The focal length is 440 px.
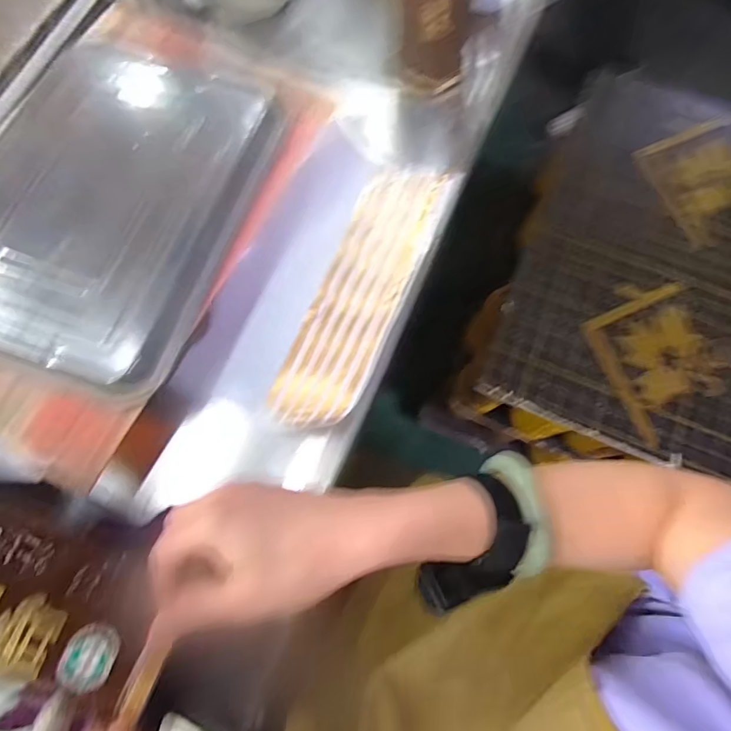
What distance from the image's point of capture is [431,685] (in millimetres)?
322

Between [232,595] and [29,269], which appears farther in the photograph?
[29,269]

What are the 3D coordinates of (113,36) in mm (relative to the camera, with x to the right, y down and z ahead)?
(-263, -343, 464)

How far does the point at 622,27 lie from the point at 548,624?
4.851 feet

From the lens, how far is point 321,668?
0.40 m

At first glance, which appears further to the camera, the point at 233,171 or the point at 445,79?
the point at 445,79

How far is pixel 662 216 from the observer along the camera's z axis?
684 millimetres

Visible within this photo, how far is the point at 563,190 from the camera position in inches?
26.86

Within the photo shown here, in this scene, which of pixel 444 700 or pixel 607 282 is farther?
pixel 607 282

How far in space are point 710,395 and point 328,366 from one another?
0.55 meters

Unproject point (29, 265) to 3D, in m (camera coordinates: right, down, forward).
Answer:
(-0.287, -0.085, 0.379)

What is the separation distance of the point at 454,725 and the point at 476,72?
0.63 metres

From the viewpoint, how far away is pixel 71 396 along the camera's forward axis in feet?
1.20

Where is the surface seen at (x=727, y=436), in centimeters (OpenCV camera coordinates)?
(48.4, 9.5, 59.4)

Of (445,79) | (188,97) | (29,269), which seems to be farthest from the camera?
(445,79)

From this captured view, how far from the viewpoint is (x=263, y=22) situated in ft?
1.81

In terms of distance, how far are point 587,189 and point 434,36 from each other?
362mm

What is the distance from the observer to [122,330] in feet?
1.20

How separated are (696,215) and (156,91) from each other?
75.1cm

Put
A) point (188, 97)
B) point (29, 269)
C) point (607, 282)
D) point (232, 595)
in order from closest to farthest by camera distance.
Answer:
point (232, 595) < point (29, 269) < point (188, 97) < point (607, 282)

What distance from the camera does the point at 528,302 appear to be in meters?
0.64

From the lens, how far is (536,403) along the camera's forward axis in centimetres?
59.8

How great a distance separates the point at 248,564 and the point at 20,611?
0.423ft
